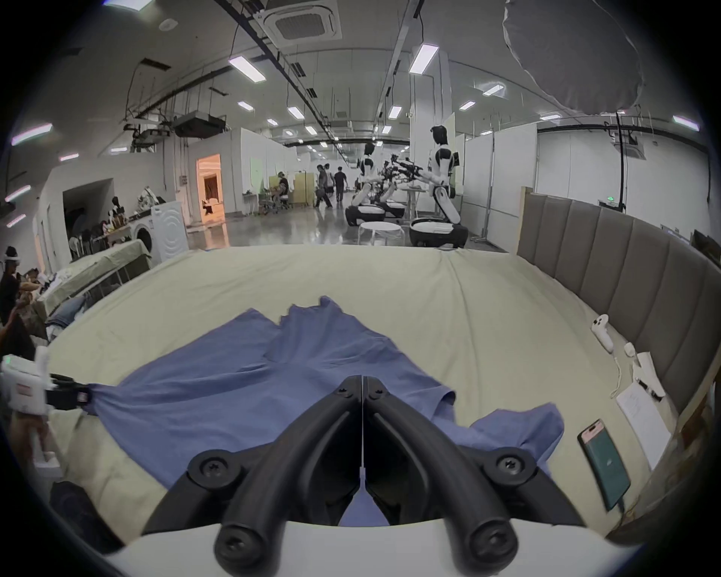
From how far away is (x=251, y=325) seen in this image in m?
0.413

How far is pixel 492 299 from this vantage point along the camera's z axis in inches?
20.79

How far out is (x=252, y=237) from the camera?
343.1cm

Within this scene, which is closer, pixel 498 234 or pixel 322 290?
pixel 322 290

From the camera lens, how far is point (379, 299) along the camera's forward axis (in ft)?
1.732

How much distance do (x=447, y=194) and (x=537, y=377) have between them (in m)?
2.468

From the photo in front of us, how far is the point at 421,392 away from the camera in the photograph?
0.862 ft

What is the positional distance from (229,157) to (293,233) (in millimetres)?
4842

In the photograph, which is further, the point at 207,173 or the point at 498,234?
the point at 207,173

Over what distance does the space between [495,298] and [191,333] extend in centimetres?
78.3

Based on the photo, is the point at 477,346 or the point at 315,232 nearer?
the point at 477,346

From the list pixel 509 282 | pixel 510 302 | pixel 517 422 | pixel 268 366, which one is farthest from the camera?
pixel 509 282

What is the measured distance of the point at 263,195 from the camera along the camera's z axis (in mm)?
6508

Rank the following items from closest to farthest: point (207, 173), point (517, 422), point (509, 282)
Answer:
point (517, 422)
point (509, 282)
point (207, 173)

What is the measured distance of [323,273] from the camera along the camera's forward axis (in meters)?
0.678

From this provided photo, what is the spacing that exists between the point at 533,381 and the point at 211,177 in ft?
29.405

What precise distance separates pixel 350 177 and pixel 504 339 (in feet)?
24.495

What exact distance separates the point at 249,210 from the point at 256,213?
37.7cm

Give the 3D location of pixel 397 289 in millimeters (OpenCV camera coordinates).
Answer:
(101, 1, 584)

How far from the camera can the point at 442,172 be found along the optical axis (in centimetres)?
202.5

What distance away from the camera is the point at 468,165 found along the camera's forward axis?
3250 millimetres

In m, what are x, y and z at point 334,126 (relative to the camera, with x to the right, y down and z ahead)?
(-0.985, -6.229, 6.668)

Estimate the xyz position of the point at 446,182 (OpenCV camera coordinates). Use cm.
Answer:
(96.7, -119.3, 208.5)
